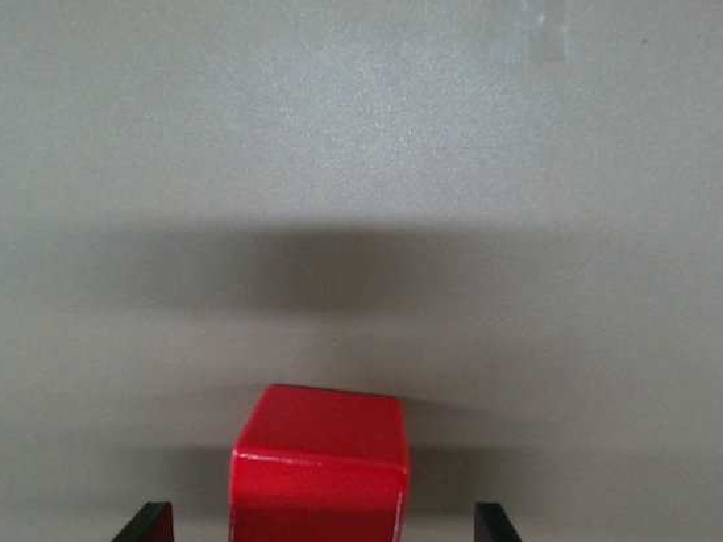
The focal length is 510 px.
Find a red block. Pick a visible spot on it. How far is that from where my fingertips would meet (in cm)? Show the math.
Where the fingertips would meet: at (325, 514), depth ≈ 16.4 cm
Red block: at (319, 466), depth ≈ 14.2 cm
Forward = object depth - fingertip depth = 14.2 - 16.4 = -2.2 cm
Right of the fingertips ≈ 0.0 cm
Down from the fingertips ≈ -2.2 cm
Distance = √(forward² + right² + down²) = √((-2.2)² + 0.0² + (-2.2)²) = 3.1 cm
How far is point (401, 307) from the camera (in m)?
0.176
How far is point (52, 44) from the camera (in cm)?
15.6
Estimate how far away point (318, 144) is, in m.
0.162
